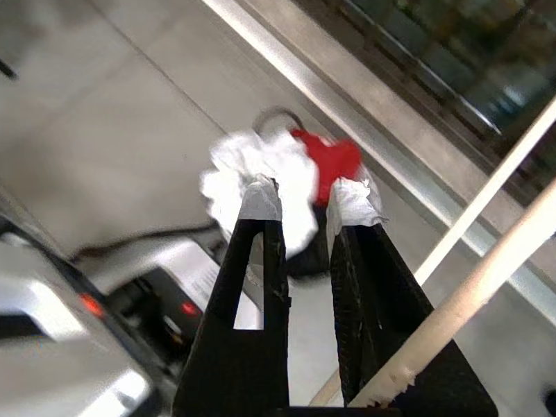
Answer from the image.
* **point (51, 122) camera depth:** 1.40 m.
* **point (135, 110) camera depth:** 1.43 m.
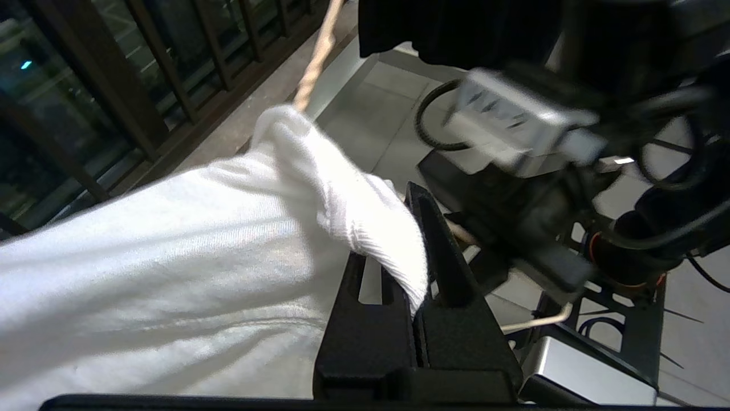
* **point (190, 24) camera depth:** 0.79 m.
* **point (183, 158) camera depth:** 0.87 m.
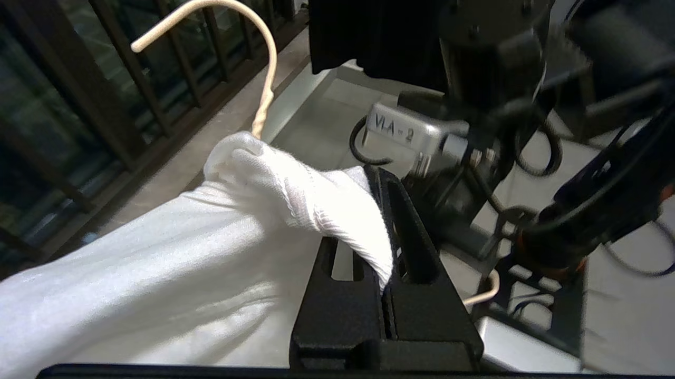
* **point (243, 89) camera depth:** 1.09 m.
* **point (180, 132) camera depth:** 0.91 m.
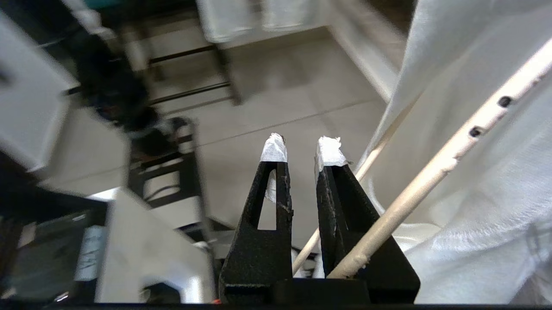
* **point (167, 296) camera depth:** 0.43 m.
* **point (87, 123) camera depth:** 1.46 m.
